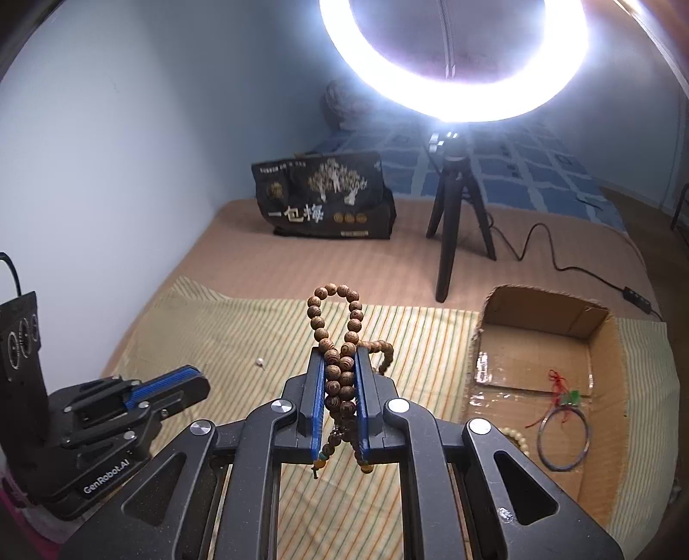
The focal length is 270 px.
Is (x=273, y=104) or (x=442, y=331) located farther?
(x=273, y=104)

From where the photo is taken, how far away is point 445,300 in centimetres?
32.4

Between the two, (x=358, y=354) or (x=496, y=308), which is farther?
(x=496, y=308)

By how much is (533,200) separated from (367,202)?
0.385 meters

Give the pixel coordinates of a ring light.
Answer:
(452, 56)

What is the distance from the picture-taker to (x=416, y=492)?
4.3 cm

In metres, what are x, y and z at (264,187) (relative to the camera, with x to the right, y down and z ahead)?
(-0.132, -0.175, 0.434)

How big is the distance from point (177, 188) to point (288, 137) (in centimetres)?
46.4

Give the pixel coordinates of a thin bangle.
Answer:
[564, 437]

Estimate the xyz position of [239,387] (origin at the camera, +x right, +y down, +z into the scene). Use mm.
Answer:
(-123, 125, 295)

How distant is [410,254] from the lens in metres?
0.390

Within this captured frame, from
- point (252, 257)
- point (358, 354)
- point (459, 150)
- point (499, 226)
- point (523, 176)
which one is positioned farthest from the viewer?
point (523, 176)

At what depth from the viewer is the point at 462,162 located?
0.243 m

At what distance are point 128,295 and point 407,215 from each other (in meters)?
0.582

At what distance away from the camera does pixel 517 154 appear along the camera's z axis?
60.6 cm

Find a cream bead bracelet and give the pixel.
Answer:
[516, 437]

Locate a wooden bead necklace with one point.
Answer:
(339, 370)

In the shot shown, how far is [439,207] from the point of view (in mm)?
341

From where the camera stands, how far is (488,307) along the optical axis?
25.1 centimetres

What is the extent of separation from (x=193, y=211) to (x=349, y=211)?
1.316 ft

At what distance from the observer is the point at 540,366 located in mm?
216
